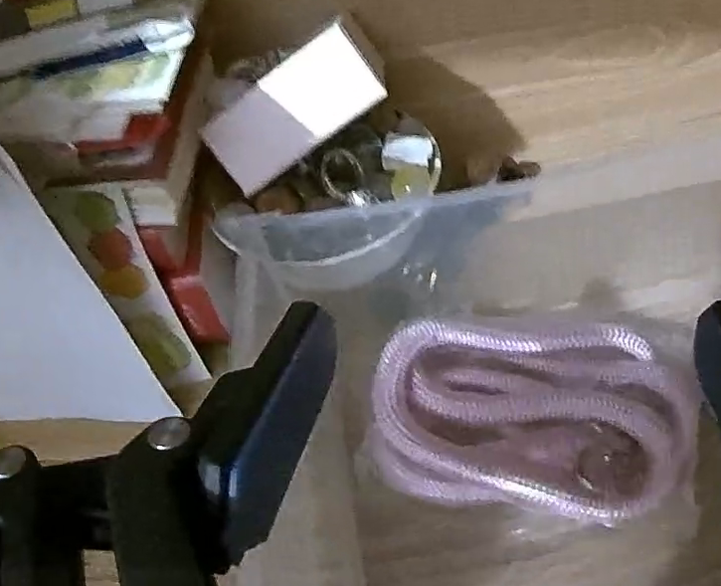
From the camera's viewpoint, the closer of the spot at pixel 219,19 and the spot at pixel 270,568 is the spot at pixel 270,568.
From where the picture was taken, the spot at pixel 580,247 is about 0.248m away.
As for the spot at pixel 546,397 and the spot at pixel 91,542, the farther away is the spot at pixel 546,397.
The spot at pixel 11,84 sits 0.188m from the camera.
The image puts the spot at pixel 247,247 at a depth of 0.214m.
